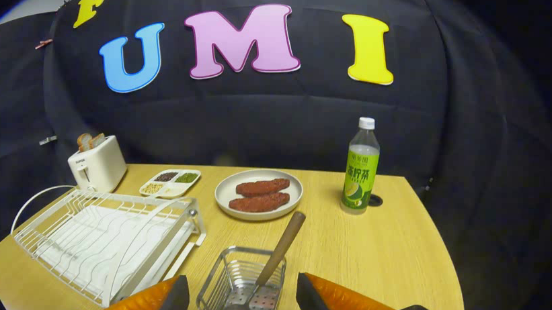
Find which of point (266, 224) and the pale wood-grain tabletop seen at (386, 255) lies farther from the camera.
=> I'd go with point (266, 224).
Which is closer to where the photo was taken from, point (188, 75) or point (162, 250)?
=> point (162, 250)
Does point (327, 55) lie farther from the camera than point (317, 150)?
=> nope
